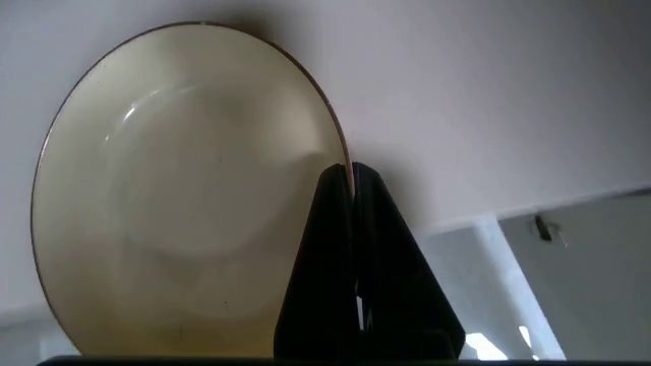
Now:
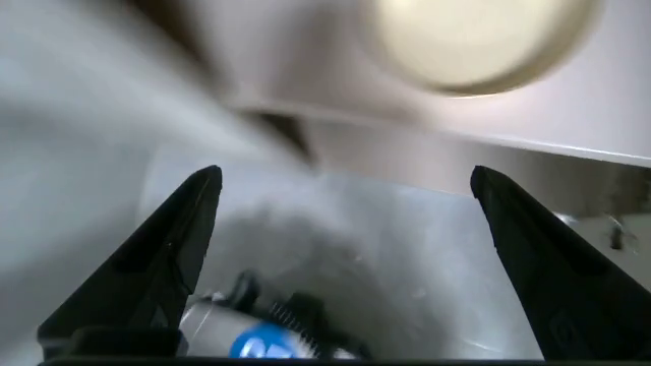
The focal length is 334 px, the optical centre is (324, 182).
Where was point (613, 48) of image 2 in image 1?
[426, 62]
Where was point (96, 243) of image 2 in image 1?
out of view
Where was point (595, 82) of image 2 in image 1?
[423, 117]
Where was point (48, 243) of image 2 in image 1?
out of view
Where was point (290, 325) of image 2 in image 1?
out of view
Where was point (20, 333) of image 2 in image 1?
out of view
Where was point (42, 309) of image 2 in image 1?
out of view
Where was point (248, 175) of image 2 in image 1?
hidden
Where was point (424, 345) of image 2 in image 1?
out of view
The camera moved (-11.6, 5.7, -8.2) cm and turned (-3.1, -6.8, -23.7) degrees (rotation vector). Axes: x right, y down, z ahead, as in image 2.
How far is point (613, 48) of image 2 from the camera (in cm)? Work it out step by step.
Same point in image 1: (426, 62)
Lens distortion: small
With the camera's turn undone = (426, 62) rotated by (3.1, 6.8, 23.7) degrees = (520, 98)
Disparity in x = 520 - 613 = -93 px
Pixels from centre = 520 - 324 = 196 px
Depth = (focal length * move right - pixels from centre * move ahead) / disparity = (334 * (-11.6) - 196 * (-8.2)) / (-93) = (-3874.4 - (-1607.2)) / (-93) = -2267.2 / (-93) = 24.4 cm
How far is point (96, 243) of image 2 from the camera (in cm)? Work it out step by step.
Same point in image 1: out of view, so can't triangulate
Depth by eye ≈ 71.0 cm
